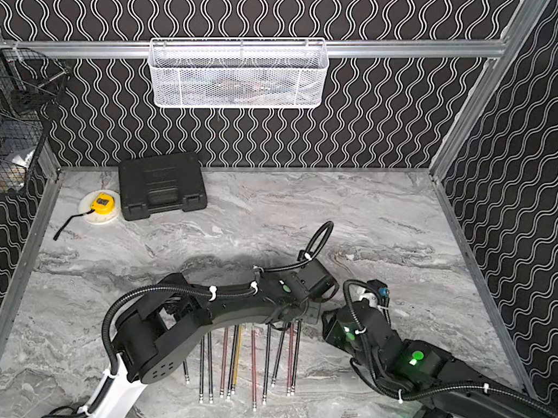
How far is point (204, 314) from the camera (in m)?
0.53
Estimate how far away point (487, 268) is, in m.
1.04
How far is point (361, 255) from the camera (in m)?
1.04
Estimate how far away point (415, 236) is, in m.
1.08
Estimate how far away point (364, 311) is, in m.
0.64
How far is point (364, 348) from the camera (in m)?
0.64
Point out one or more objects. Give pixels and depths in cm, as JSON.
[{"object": "red pencil pink cap", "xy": [226, 331], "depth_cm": 91.0}, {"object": "black pencil purple cap", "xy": [296, 327], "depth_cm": 91.7}, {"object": "blue pencil blue cap", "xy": [268, 341], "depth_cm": 89.7}, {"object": "dark blue pencil", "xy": [233, 351], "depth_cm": 87.9}, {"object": "red pencil pair", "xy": [292, 331], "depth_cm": 91.2}, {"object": "black plastic tool case", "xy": [147, 184], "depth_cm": 111.8}]
